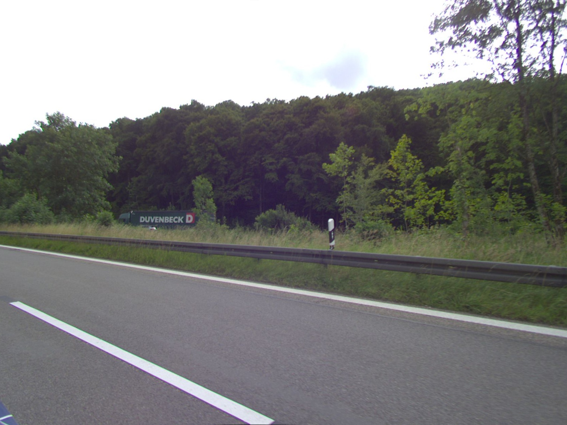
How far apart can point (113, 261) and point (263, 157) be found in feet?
212

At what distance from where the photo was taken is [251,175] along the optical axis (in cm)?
7702

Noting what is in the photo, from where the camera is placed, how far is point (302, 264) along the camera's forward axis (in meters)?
8.52

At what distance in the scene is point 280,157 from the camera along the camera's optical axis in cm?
7450

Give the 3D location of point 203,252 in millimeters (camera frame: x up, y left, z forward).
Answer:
(-1123, 2319, 10071)

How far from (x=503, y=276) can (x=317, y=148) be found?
70175 mm

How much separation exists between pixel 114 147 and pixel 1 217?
12.3 m

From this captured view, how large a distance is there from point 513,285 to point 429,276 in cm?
127

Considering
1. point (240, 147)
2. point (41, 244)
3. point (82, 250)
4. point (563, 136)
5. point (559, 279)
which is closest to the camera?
point (559, 279)

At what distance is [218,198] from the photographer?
7835 cm

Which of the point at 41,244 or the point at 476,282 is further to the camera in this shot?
the point at 41,244

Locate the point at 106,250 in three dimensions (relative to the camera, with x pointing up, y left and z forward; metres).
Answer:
(-1.40, 6.76, 13.06)

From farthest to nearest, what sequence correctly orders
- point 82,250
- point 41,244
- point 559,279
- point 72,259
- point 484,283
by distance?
point 41,244 → point 82,250 → point 72,259 → point 484,283 → point 559,279

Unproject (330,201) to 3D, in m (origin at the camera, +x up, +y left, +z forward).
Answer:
(2.16, -9.25, 70.77)

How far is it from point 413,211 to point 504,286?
1527 centimetres

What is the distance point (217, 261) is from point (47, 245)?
37.2 feet

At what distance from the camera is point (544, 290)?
5750 mm

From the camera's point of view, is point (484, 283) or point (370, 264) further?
point (370, 264)

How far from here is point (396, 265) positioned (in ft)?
22.4

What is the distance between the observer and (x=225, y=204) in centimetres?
7583

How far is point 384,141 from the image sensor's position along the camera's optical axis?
230 feet

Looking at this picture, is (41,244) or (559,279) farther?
(41,244)

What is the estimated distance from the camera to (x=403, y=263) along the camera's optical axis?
22.4 ft
